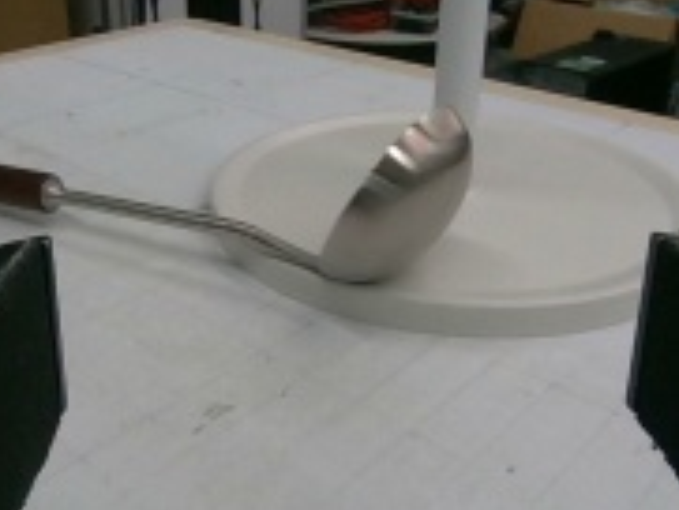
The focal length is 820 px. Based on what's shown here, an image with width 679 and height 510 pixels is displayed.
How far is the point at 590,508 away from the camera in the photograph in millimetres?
210

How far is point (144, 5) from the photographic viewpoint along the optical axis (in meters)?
1.433

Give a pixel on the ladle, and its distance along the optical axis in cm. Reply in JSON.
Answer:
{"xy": [388, 208], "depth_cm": 25.9}

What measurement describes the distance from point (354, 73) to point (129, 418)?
1.280ft

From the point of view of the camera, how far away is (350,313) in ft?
0.934

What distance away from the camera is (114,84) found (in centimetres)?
53.9

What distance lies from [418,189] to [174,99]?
0.294 metres

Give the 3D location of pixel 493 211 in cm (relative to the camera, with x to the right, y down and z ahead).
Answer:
(6.2, -1.8, 34.0)

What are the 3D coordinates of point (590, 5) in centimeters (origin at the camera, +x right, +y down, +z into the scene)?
(72.3, -72.6, 244.6)

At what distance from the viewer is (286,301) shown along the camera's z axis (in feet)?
0.965

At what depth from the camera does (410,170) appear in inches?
10.09

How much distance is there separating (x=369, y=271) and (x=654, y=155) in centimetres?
22.7

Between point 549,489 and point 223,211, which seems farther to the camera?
point 223,211

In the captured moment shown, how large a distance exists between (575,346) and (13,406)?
0.725 feet

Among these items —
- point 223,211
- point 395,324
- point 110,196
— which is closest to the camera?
point 395,324

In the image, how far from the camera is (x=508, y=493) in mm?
212

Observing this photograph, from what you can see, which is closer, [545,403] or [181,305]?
[545,403]

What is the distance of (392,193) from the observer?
257mm
